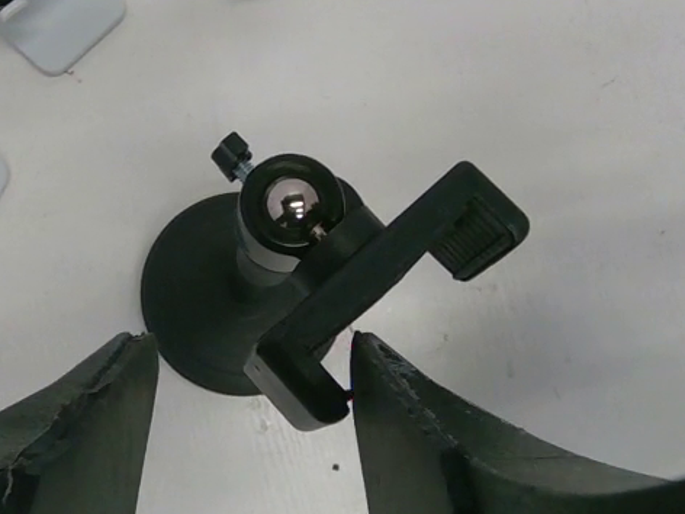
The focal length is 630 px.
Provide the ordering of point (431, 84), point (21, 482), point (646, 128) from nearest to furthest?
point (21, 482) → point (431, 84) → point (646, 128)

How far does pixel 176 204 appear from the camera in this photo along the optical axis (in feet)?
1.146

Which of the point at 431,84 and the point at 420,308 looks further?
the point at 431,84

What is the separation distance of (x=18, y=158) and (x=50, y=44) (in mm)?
69

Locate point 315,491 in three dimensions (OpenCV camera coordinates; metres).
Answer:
(-0.015, 0.127, 0.340)

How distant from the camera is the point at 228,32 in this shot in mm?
376

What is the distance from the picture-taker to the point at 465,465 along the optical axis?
7.6 centimetres

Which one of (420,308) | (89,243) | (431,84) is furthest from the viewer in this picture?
(431,84)

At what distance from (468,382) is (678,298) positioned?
0.144 metres

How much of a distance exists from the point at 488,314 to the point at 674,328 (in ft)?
0.382

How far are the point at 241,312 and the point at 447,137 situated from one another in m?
0.167

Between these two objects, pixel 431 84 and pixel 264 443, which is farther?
pixel 431 84

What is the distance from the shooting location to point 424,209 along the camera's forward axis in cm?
14.9

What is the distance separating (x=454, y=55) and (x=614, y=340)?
19.7 cm

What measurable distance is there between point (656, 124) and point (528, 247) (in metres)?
0.122

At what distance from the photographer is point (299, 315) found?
0.135 metres

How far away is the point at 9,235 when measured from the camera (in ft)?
1.072

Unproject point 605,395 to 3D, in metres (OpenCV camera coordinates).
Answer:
(0.151, 0.081, 0.387)

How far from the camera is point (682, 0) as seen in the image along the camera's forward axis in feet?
1.472

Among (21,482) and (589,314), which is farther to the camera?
(589,314)

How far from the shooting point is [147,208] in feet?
1.135

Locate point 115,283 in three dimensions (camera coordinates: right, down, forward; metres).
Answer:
(-0.126, 0.015, 0.335)

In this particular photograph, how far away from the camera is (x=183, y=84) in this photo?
1.194ft
